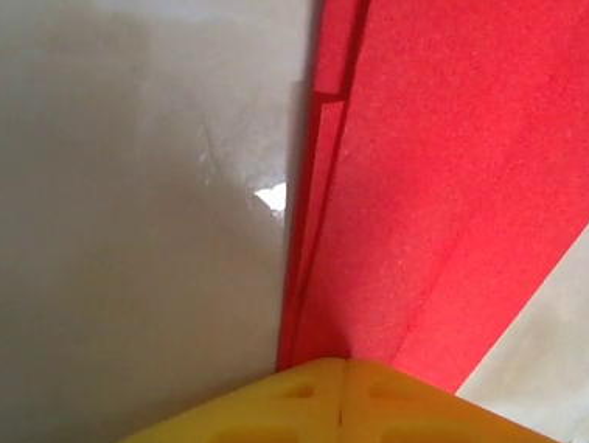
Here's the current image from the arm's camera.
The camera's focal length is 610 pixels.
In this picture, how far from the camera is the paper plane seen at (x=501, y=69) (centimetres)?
8.3
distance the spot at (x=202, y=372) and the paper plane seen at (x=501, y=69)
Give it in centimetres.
5.8
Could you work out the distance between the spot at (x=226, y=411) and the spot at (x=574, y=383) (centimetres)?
9.8
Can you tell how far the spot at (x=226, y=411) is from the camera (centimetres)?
7.7
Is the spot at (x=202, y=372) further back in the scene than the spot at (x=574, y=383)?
no
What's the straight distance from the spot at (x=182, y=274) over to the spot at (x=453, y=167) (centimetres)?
4.1
